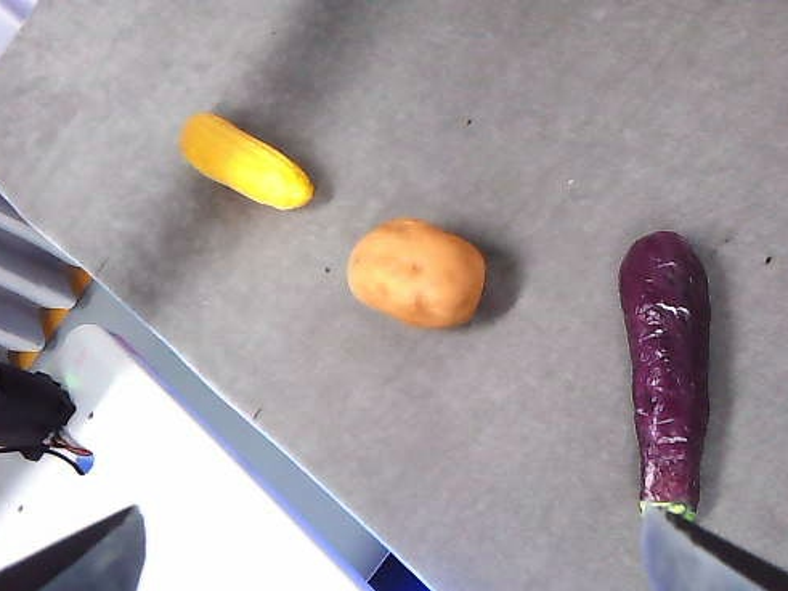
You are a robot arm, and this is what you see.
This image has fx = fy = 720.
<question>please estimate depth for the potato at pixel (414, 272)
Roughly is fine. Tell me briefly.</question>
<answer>42cm from the camera.</answer>
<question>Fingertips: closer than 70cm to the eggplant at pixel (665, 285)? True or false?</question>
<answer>True</answer>
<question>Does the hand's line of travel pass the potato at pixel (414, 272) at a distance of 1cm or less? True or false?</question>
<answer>False</answer>
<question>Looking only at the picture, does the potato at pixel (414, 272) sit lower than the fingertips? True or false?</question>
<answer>False.</answer>
